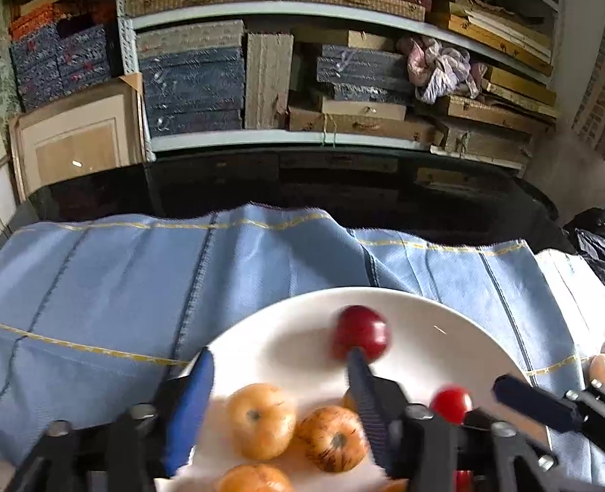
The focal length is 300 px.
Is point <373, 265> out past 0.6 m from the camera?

no

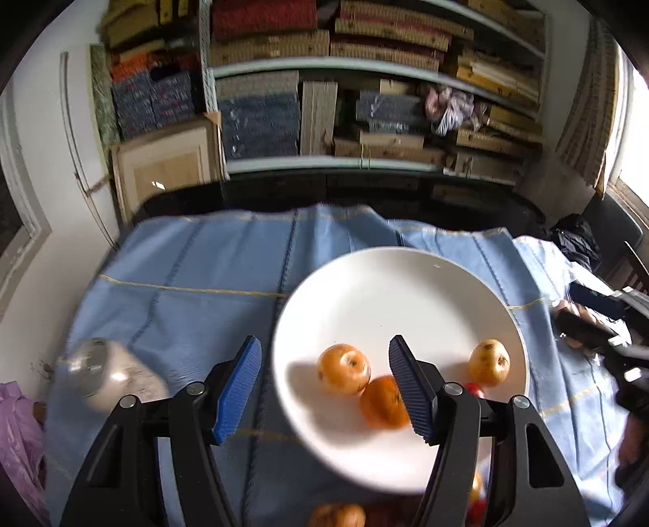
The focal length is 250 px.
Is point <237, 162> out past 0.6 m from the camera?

yes

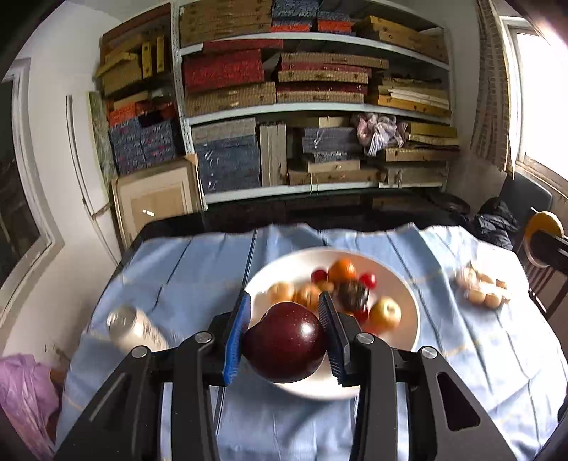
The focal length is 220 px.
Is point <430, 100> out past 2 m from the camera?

no

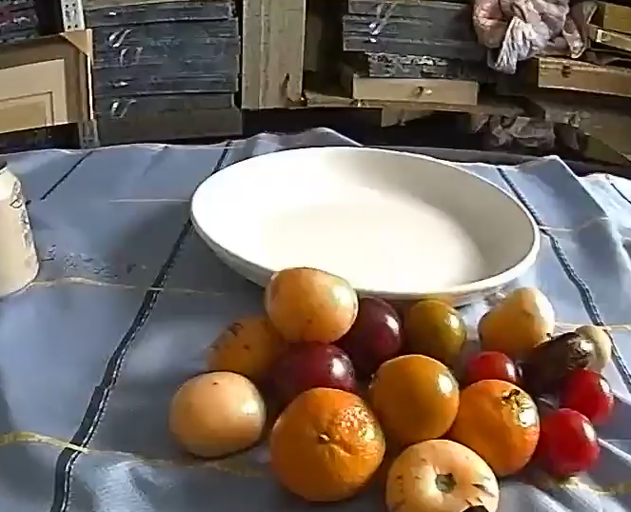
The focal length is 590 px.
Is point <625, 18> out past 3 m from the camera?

no

